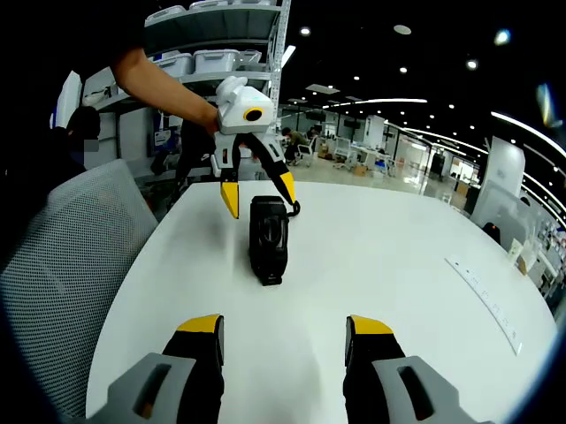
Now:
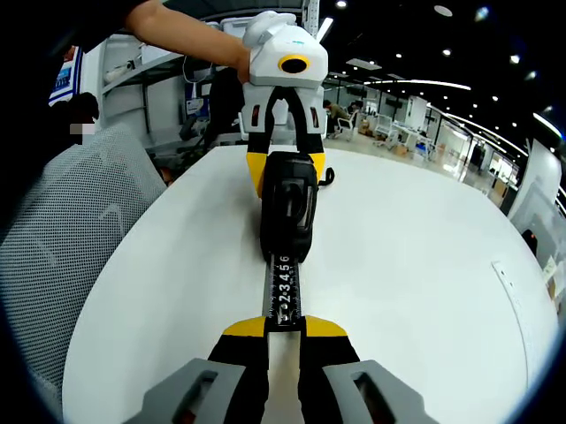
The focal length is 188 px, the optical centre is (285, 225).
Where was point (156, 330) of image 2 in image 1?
hidden
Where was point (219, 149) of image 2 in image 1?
[196, 185]
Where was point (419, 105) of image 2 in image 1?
[377, 123]
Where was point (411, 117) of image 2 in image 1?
[369, 136]
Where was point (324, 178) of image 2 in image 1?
[292, 210]
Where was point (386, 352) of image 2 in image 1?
hidden
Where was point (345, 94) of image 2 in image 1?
[304, 120]
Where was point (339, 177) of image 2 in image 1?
[304, 207]
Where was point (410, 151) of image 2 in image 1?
[370, 169]
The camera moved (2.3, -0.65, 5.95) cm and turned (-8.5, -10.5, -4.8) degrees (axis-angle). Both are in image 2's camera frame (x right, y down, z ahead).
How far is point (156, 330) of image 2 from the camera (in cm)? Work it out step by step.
Same point in image 1: hidden, so can't triangulate
Estimated depth ≈ 10.2 cm
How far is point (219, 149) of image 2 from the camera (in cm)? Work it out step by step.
Same point in image 1: (196, 185)
Lens distortion: too large to triangulate
Estimated depth ≈ 45.7 cm
